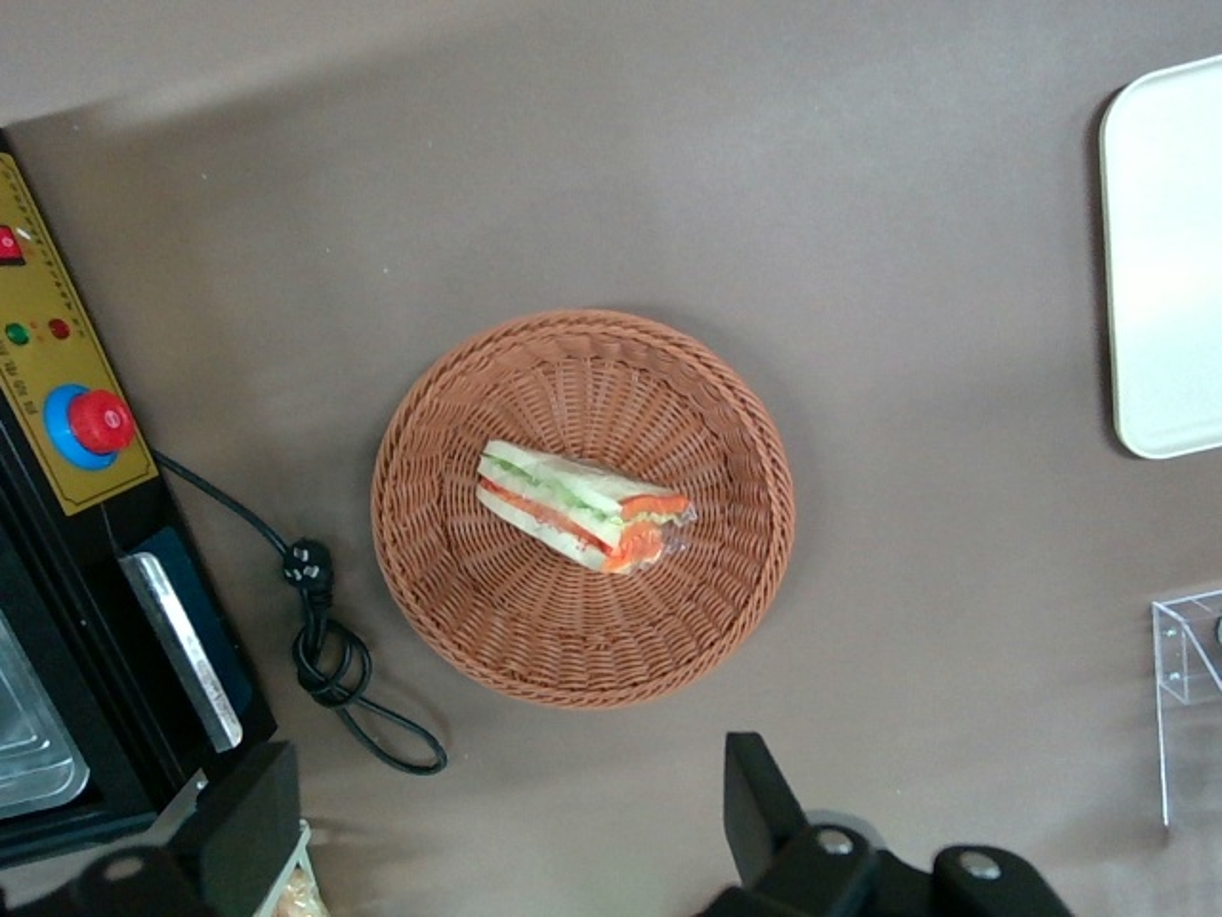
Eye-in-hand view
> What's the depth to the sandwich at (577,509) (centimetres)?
46.9 centimetres
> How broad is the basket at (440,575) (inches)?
11.4 inches
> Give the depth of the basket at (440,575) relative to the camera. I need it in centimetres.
53.9 centimetres
